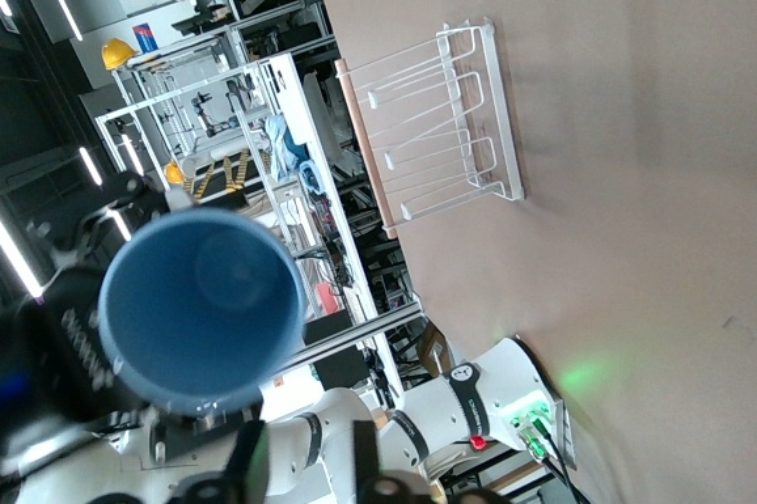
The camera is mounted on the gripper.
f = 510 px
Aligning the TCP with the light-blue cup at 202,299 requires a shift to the left.
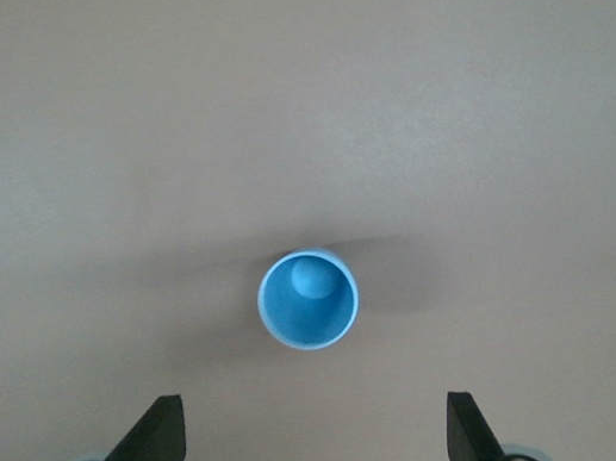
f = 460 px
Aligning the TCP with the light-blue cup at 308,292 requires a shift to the left.
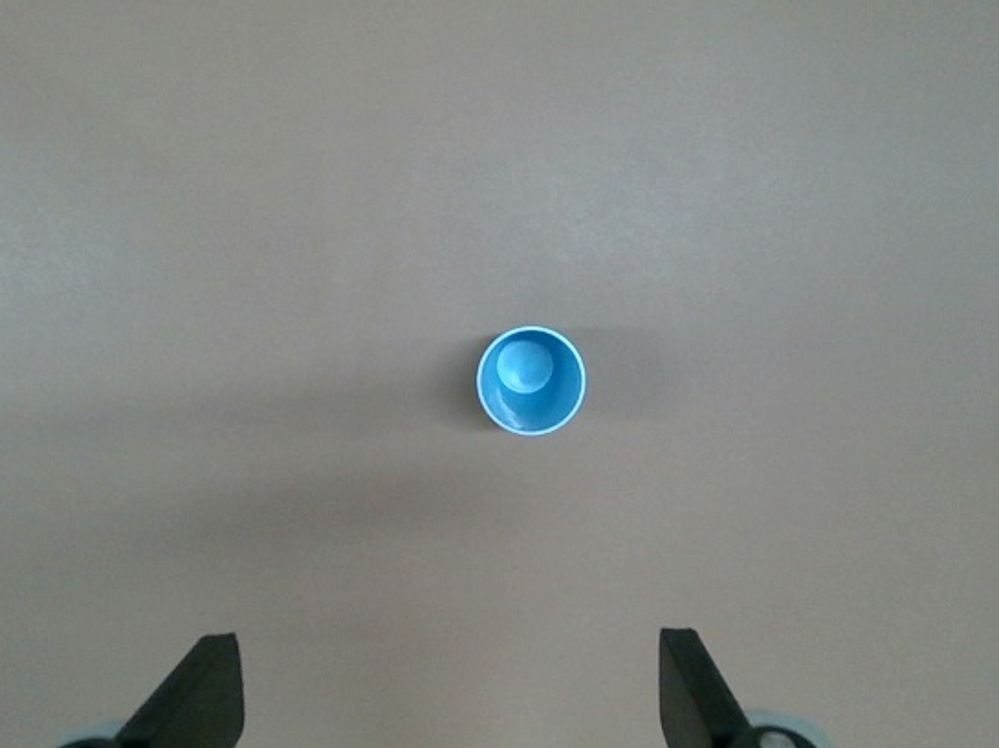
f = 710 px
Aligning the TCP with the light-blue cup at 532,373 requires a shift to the right.
